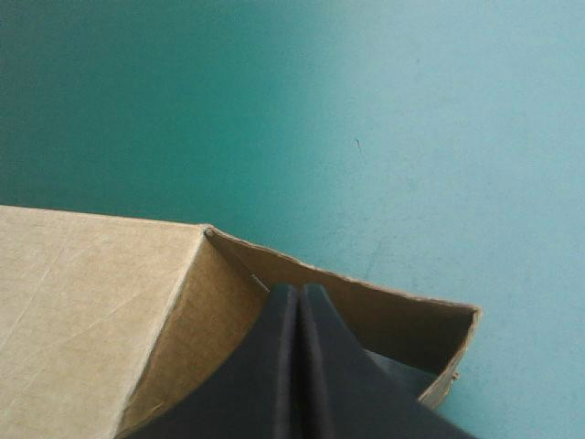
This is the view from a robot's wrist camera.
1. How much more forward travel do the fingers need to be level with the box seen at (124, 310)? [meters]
About 0.037 meters, forward only.
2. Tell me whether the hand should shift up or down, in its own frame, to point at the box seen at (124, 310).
Go down.
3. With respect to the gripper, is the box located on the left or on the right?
For the box, it's left.
